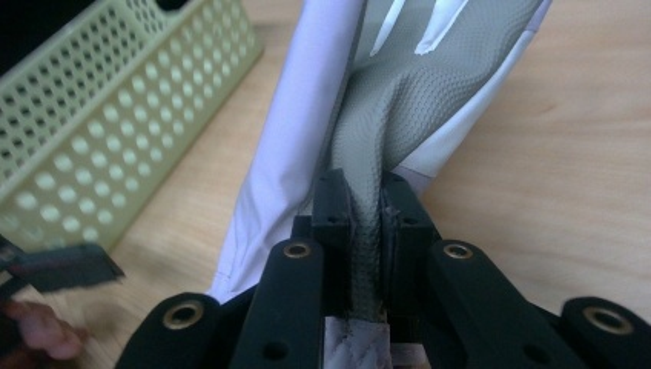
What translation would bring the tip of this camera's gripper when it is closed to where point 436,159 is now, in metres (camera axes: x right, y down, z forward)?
(0.030, -0.015, 0.004)

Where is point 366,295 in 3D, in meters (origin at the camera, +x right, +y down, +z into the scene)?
(0.011, 0.030, 0.091)

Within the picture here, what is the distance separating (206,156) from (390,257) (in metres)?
0.236

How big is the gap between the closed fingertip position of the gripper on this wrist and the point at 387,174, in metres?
0.016

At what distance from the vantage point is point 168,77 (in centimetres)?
26.5

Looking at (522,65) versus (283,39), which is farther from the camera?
(283,39)

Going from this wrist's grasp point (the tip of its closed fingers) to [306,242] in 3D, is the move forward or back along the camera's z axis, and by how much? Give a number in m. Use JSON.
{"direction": "back", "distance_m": 0.037}

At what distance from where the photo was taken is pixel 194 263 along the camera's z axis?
22.1 cm

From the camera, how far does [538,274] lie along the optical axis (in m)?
0.150

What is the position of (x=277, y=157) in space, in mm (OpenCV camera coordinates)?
(-17, -10, 121)

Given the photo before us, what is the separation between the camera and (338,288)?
0.080 metres

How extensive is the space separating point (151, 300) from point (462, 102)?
0.708 feet

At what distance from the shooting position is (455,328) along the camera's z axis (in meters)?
0.057

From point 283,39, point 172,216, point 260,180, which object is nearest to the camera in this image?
point 260,180

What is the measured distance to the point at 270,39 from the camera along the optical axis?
1.203 feet

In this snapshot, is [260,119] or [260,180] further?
[260,119]

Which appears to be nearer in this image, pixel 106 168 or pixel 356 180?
pixel 356 180

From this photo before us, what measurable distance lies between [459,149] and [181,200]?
0.673ft

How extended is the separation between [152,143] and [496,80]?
0.817ft

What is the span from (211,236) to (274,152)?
0.132m

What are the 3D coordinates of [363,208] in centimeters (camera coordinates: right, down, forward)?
(1.1, 0.7, 9.7)

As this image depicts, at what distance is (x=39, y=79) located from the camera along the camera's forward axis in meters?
0.353

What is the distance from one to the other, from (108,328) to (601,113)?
1.060 ft

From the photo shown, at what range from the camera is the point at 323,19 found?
0.325 feet

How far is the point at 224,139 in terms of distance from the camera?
0.288 metres

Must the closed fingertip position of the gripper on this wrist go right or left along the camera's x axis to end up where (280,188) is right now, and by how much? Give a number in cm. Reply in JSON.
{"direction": "left", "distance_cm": 2.6}

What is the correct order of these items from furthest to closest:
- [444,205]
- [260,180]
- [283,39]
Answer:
[283,39] > [444,205] > [260,180]
